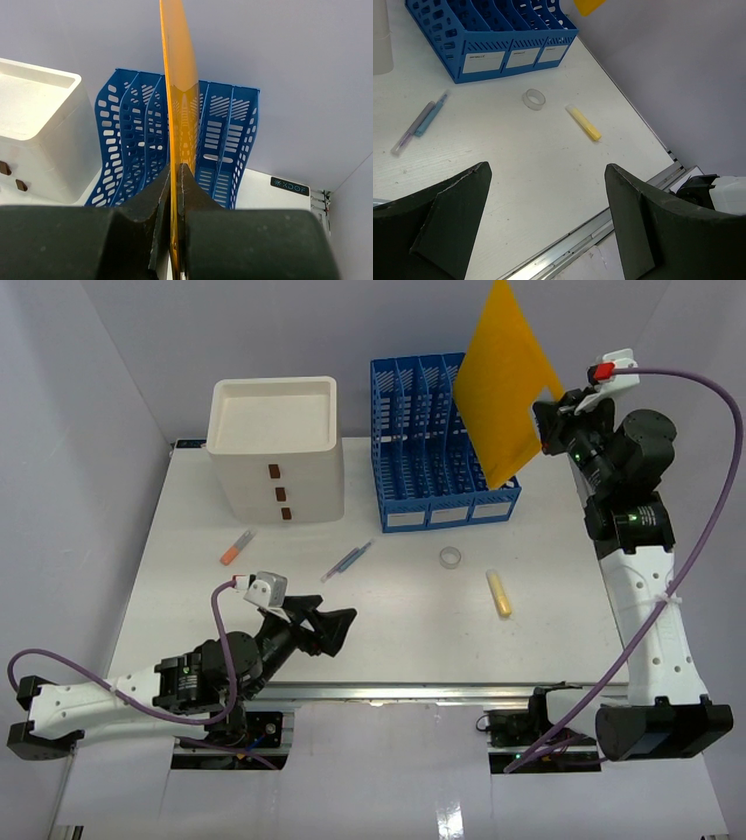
(1) Work out how far the gripper fingertips are from the pens seen at (422, 119). Tell me briefly.
Solution: Measured from the fingertips, the pens seen at (422, 119) is 34.2 cm away.
